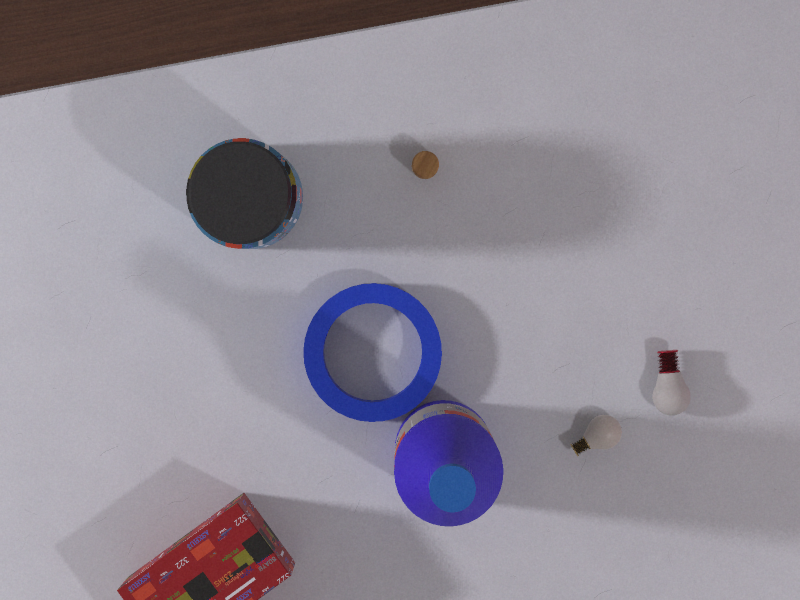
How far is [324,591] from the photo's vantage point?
1.77 m

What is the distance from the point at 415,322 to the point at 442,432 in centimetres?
19.5

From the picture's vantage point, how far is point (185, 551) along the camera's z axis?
1.69 meters

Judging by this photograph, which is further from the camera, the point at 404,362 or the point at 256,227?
the point at 404,362

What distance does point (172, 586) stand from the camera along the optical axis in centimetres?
169.3

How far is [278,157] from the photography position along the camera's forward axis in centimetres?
164.3

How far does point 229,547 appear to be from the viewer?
1692 mm

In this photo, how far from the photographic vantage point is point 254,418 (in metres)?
1.76

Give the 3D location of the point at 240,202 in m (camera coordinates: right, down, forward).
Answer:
(-0.114, -0.070, 1.626)

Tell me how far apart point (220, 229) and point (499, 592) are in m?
0.37

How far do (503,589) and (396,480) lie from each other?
23.1 centimetres

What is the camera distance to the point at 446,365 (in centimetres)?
176.3

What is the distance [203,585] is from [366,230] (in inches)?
11.82

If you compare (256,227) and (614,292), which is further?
(614,292)

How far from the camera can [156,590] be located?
5.554ft

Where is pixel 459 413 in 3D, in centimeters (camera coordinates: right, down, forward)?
(4.3, 8.1, 163.1)
